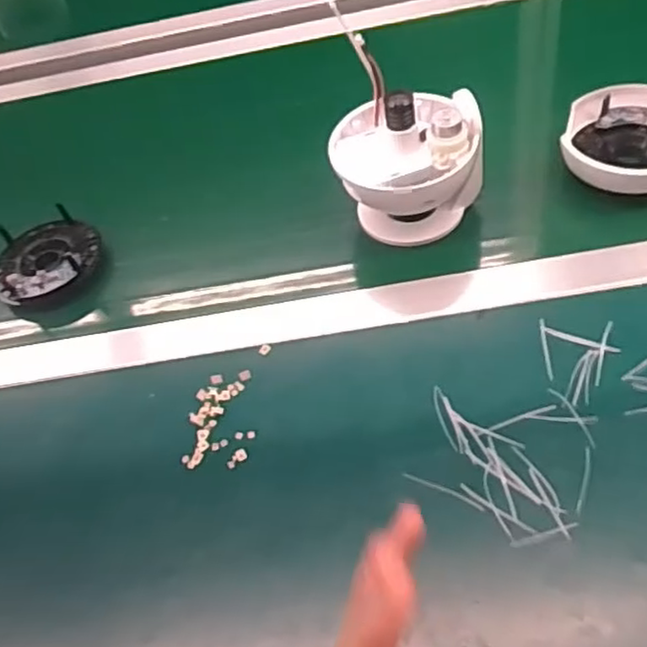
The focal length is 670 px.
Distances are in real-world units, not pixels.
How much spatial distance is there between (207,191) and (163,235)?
0.069m

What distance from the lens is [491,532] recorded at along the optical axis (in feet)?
1.332

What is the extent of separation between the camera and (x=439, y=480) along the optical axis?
1.433 ft

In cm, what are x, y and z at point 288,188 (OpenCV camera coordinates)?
(-3.8, -15.0, 74.9)

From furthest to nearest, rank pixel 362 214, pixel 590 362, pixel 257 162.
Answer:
1. pixel 257 162
2. pixel 362 214
3. pixel 590 362

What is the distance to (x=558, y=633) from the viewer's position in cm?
37.6

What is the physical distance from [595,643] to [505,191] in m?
0.856

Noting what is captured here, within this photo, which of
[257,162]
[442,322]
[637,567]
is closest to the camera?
[637,567]

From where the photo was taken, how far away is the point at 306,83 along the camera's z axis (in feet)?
2.496

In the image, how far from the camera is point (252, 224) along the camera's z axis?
0.729 meters

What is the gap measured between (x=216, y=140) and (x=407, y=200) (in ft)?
0.894

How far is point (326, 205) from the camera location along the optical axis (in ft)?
2.531

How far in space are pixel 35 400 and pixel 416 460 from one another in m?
0.303

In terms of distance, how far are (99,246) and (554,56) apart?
2.160ft

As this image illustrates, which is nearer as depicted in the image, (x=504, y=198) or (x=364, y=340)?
(x=364, y=340)

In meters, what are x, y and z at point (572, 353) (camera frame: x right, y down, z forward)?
(0.177, 0.022, 0.476)

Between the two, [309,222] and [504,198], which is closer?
[309,222]

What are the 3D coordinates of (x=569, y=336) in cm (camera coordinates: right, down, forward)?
(17.8, 0.9, 48.4)

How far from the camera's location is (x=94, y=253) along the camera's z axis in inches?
24.63

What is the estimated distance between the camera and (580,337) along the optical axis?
48.0 centimetres

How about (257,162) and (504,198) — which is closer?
(257,162)

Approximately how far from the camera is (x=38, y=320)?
2.050ft

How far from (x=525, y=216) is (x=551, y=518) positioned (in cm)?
81.2
